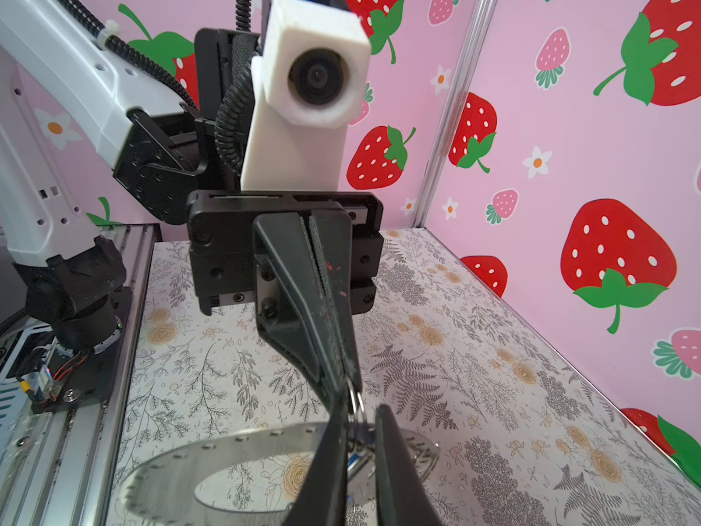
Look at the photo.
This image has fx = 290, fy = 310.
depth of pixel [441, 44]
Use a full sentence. Seen from the camera, pixel [441, 44] lies at a depth of 70.5 cm.
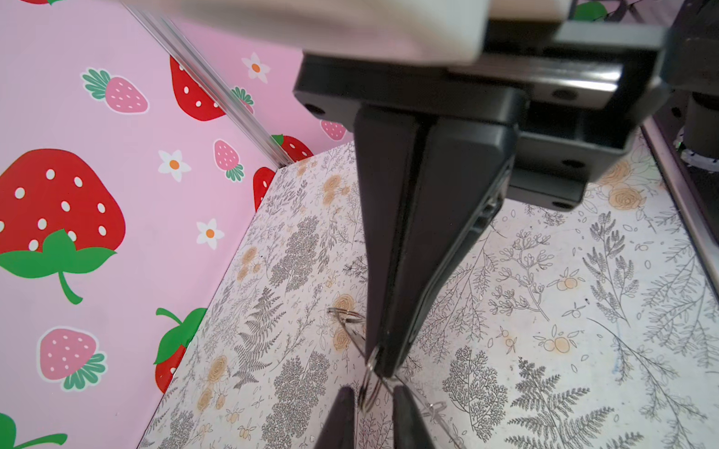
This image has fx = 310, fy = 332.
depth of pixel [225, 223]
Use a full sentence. Seen from the camera, pixel [225, 223] lies at a depth of 71.8 cm.
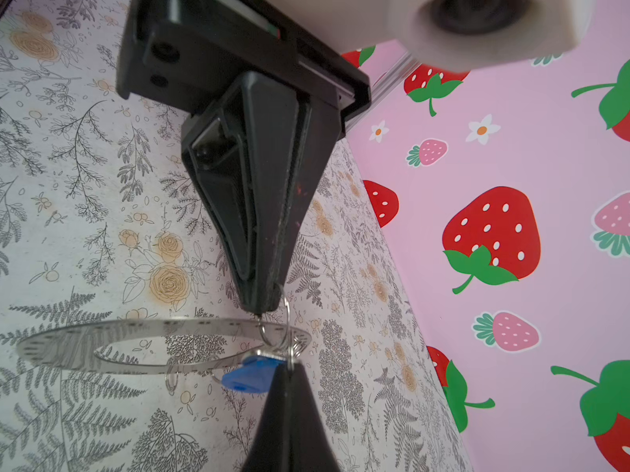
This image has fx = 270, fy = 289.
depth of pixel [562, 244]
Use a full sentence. Seen from the camera, pixel [562, 244] lies at a depth of 50.8 cm.
